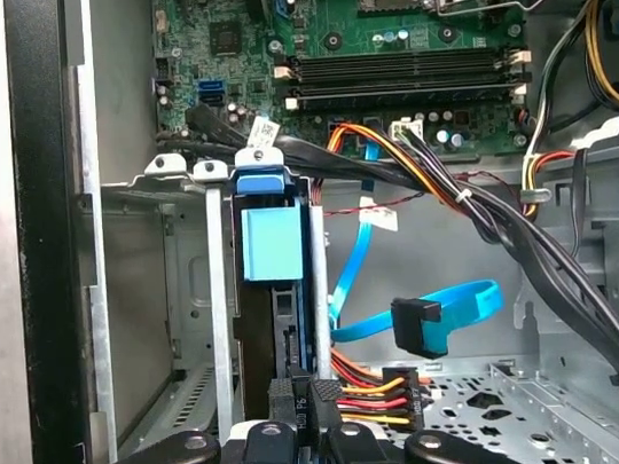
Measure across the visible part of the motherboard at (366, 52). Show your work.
Actual size ≈ 23.8 cm
Edge pixels: (154, 52), (526, 52)
Size in the image = 526 − 154 = 372 px
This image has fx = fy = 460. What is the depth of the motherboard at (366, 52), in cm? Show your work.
Distance = focal length × actual size ÷ size in the image = 460 × 23.8 ÷ 372 = 29.4 cm
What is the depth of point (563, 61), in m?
0.298
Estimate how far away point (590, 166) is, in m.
0.235
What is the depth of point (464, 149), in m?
0.297
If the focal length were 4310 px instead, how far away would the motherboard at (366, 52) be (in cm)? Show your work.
Distance = focal length × actual size ÷ size in the image = 4310 × 23.8 ÷ 372 = 275.7 cm
